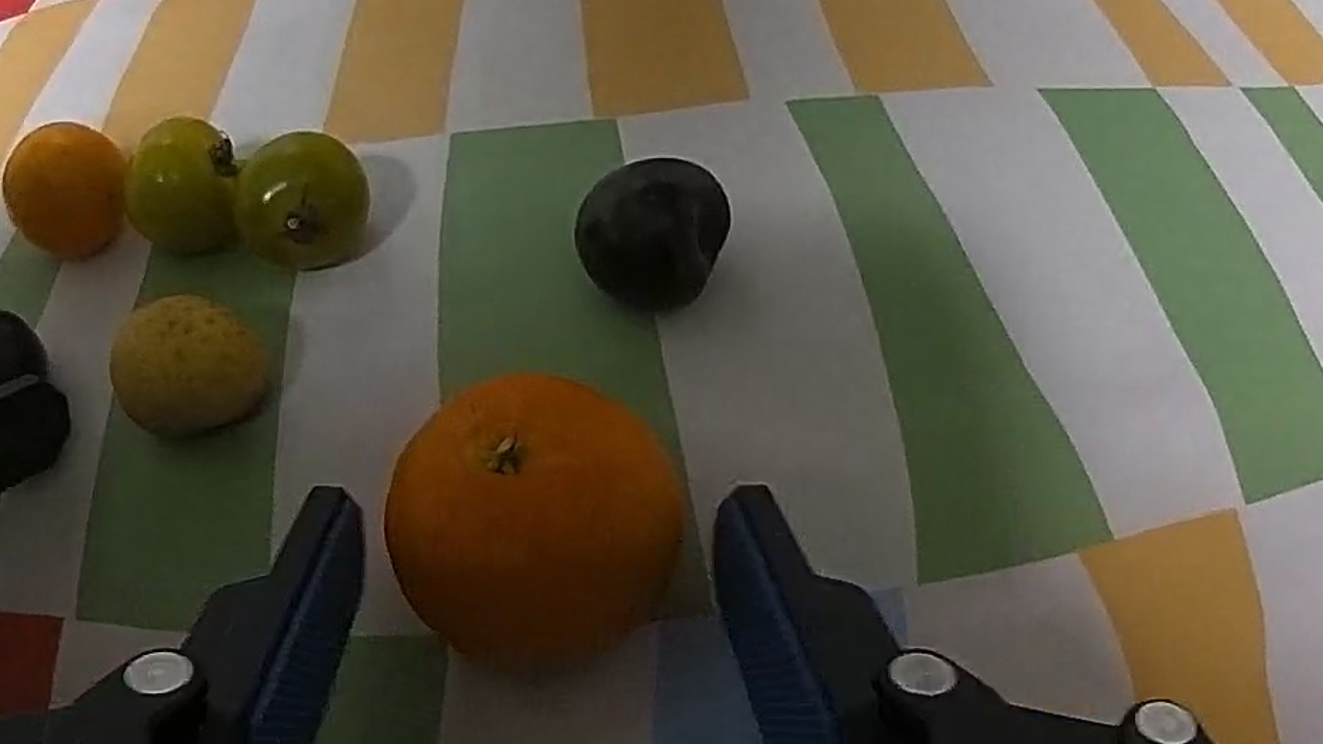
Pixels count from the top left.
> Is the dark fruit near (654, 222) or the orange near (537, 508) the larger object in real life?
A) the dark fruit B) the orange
B)
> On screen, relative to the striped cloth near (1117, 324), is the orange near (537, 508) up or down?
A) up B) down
B)
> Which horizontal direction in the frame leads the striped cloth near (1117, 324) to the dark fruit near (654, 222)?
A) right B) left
B)
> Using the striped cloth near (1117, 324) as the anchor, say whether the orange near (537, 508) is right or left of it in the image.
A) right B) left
B)
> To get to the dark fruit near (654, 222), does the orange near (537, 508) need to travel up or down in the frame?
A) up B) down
A)
